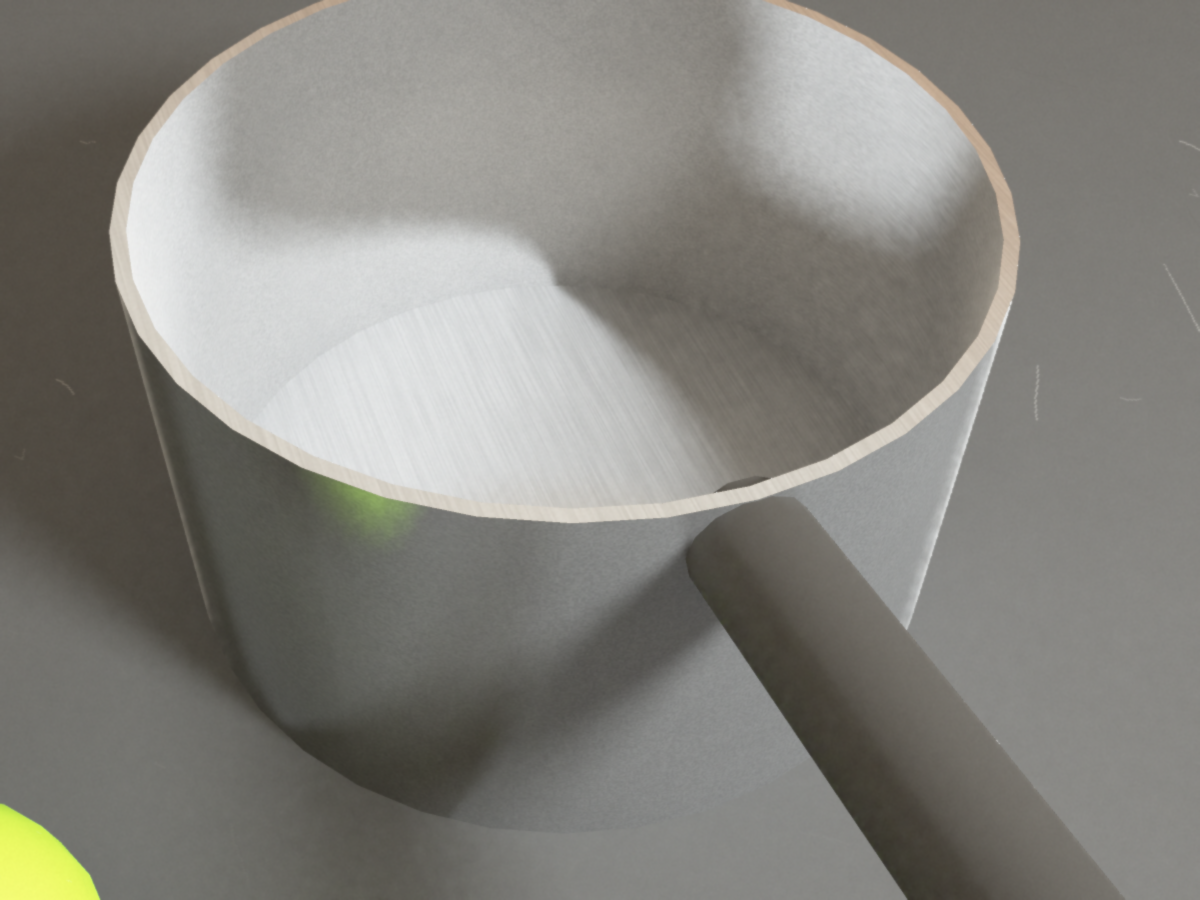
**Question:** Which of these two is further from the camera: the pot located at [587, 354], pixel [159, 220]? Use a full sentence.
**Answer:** Comparing the pot located at [587, 354] with pixel [159, 220], the object at greater depth is the pot located at [587, 354].

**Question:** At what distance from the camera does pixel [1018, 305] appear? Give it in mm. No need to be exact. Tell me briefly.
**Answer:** Pixel [1018, 305] appears at a camera distance of 434 millimeters.

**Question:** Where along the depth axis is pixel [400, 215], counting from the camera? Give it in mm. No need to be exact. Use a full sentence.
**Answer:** Seen from the camera, pixel [400, 215] lies at a depth of 398 millimeters.

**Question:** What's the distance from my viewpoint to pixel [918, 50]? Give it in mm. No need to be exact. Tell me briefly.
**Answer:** The camera is separated from pixel [918, 50] by 521 millimeters.

